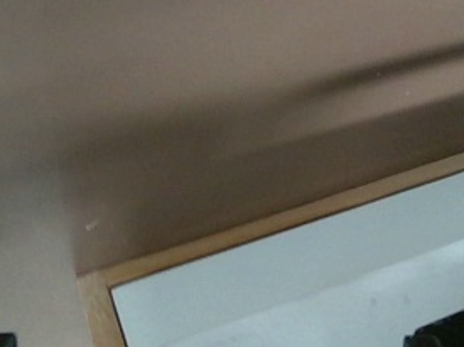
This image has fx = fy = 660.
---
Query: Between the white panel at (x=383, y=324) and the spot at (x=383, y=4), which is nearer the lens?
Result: white panel at (x=383, y=324)
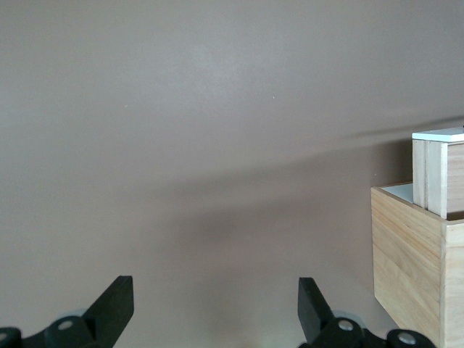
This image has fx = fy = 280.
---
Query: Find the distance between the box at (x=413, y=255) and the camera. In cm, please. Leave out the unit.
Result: 44.8
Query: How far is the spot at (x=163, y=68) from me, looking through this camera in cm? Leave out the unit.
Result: 50.5
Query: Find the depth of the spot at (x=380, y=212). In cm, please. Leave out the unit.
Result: 54.0
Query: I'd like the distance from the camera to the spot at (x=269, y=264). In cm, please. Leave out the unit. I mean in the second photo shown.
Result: 59.9
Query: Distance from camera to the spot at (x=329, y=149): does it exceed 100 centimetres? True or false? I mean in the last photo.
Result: False
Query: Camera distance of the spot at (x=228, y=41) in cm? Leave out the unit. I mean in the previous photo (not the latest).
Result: 26.5
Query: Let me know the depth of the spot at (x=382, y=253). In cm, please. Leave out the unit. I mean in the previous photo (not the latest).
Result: 30.2
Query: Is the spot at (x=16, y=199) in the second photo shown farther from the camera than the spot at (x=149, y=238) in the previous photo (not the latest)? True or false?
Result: True
